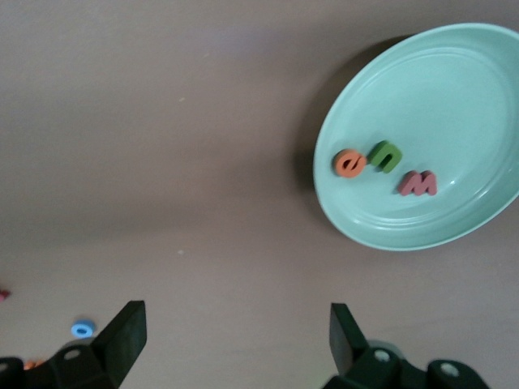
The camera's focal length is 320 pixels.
The distance from the gripper fingertips to the green plate near <454, 90> is what? Use meters.
0.240m
